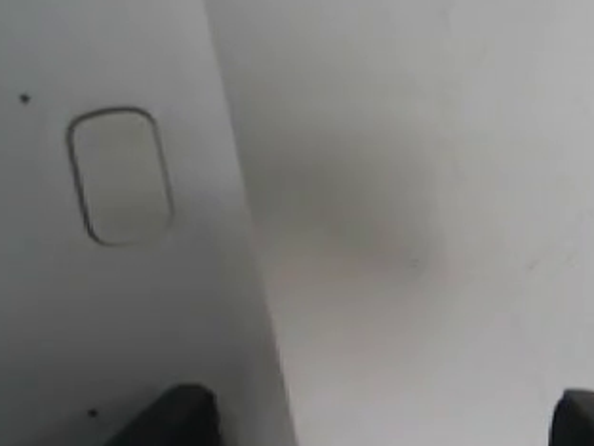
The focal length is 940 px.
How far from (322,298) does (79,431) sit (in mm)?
45

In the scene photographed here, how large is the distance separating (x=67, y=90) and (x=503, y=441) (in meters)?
0.089

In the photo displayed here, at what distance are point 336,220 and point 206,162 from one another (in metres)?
0.032

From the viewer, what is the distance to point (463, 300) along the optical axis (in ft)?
0.505

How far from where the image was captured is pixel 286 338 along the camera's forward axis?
0.492 ft

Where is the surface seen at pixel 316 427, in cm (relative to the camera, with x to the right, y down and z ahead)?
(0.3, 3.3, 15.1)

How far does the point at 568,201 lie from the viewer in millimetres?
156

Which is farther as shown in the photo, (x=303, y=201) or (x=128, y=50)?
(x=303, y=201)

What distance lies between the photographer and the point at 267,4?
15.0cm

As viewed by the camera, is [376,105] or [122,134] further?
[376,105]

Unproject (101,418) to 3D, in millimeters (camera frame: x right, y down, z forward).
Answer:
(-25, 25, 122)

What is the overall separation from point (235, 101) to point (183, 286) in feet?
0.123

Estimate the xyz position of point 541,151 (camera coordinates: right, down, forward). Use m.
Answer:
(0.041, -0.012, 0.156)

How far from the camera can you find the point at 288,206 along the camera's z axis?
0.494 ft

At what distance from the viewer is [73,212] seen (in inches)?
4.83

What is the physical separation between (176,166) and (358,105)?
3.9 centimetres

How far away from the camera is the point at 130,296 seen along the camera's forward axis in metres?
0.123

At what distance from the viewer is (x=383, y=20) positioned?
0.153 m

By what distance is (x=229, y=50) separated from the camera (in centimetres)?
14.9

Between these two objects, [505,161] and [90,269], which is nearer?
[90,269]

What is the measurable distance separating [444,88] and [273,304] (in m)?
0.045
